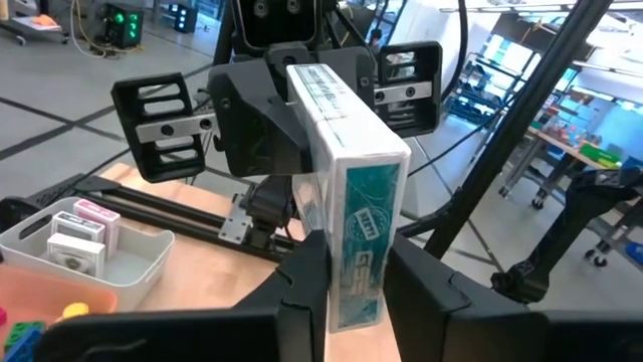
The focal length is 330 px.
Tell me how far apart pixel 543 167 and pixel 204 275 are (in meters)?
4.920

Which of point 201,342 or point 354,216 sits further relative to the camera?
point 354,216

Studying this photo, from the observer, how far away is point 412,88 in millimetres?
197

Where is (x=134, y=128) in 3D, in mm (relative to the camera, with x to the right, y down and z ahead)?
(-100, -30, 170)

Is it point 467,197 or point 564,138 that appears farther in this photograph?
point 564,138

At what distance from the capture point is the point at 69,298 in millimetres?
437

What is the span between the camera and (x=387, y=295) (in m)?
0.098

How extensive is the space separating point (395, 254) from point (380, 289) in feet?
0.055

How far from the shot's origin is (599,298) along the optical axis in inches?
120.30

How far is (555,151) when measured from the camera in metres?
4.172

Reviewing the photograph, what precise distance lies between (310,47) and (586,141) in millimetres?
4690

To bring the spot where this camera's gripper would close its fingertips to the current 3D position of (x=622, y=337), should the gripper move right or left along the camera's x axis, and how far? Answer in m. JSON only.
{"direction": "right", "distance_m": 0.022}

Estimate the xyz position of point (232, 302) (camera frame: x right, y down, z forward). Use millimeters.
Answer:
(-163, 209, 578)

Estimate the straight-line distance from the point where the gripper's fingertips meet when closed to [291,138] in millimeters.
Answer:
43

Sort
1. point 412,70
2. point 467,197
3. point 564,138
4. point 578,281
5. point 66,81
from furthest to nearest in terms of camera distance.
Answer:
1. point 564,138
2. point 578,281
3. point 66,81
4. point 467,197
5. point 412,70

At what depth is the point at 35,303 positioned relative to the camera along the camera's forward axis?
44.0 cm

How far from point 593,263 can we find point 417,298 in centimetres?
483.7

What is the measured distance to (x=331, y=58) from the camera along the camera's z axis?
0.167 meters

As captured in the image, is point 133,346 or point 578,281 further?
point 578,281

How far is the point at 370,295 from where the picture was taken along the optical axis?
0.326 ft

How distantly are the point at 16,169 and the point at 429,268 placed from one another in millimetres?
2477

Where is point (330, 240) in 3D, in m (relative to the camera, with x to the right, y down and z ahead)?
(0.002, 0.015, 0.090)

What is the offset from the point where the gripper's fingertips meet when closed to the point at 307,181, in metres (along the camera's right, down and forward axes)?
(-0.016, -0.020, 0.011)

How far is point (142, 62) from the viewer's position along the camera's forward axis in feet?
13.068

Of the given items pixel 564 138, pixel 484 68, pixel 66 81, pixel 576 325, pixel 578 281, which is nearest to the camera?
pixel 576 325

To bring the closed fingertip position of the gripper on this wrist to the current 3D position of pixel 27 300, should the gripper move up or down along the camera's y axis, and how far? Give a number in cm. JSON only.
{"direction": "down", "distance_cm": 13.8}

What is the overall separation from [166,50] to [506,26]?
15.980 feet
